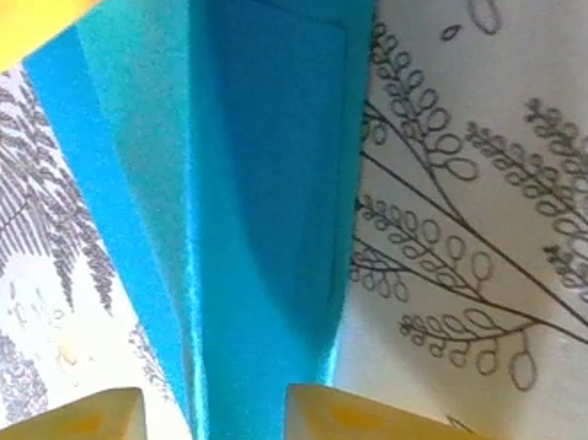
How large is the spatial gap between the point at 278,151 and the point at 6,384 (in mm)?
184

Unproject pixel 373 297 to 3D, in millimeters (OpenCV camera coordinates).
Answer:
(9, 9, 88)

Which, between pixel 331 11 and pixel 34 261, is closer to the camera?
pixel 331 11

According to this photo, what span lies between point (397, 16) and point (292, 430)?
51mm

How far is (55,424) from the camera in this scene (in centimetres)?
7.8

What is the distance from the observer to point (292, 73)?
0.07 meters

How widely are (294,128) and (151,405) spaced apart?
9.0 cm

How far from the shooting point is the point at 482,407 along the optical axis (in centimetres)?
8.3

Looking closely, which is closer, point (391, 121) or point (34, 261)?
point (391, 121)

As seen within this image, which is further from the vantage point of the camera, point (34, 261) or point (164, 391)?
point (34, 261)

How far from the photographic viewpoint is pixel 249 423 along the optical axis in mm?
98

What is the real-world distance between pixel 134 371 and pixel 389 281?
8.1cm

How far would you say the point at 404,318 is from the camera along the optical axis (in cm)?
8.6

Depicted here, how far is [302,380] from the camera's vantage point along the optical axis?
0.314ft

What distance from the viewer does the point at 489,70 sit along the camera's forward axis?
0.215 feet

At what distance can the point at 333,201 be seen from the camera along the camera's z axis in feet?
0.27

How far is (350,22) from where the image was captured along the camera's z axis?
2.80 inches

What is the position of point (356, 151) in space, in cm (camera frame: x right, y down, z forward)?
(0.7, -0.8, 7.9)

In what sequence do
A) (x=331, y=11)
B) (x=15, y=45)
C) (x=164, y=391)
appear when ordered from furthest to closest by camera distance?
1. (x=164, y=391)
2. (x=331, y=11)
3. (x=15, y=45)

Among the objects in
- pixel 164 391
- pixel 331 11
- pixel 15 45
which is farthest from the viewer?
pixel 164 391

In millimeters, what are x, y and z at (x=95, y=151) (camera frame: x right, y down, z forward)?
(-32, -11, 109)
